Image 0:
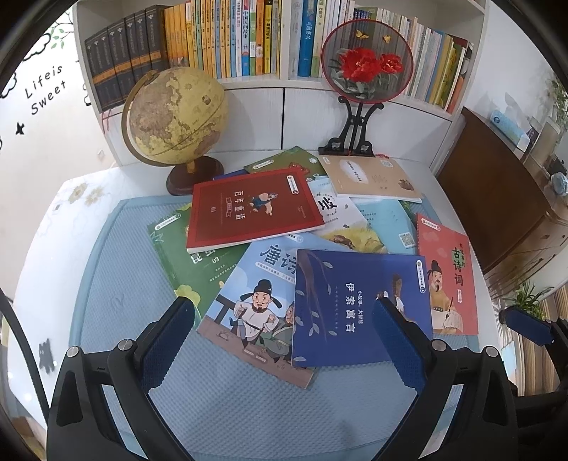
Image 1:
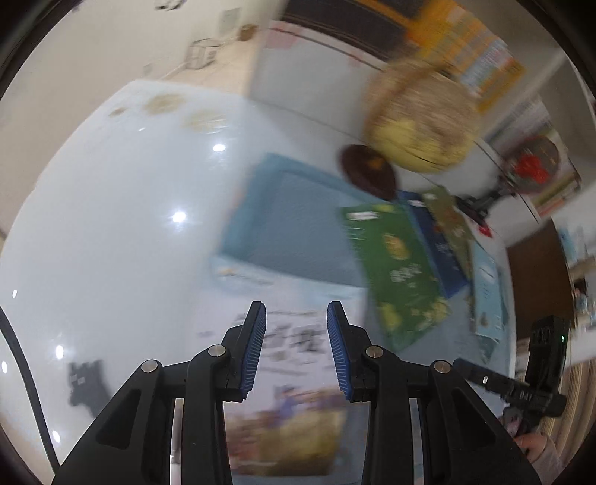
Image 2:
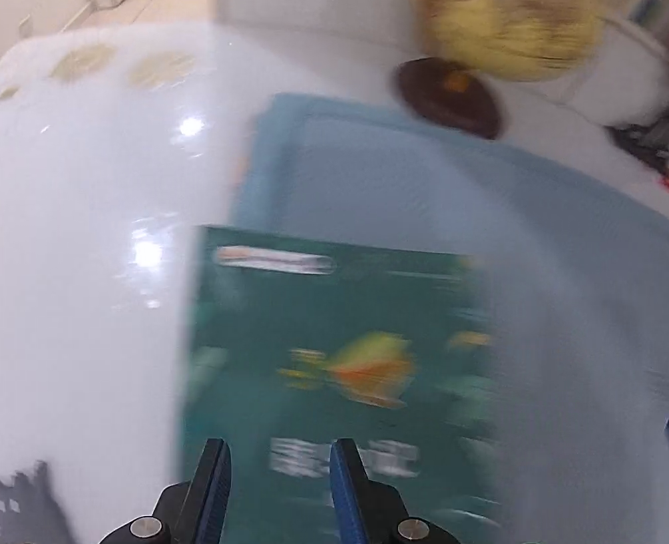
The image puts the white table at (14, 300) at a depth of 0.25 metres.
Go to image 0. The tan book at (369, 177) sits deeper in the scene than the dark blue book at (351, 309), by 0.16 metres.
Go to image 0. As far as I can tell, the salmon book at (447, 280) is 0.32 metres from the camera.
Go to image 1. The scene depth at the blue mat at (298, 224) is 0.29 metres.
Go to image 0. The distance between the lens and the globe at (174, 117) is 0.27 metres.
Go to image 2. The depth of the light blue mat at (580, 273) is 0.35 metres.
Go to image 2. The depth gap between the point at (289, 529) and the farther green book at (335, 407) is 0.03 metres.
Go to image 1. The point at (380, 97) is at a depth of 0.24 metres.
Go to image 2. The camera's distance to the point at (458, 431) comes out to 0.20 metres.
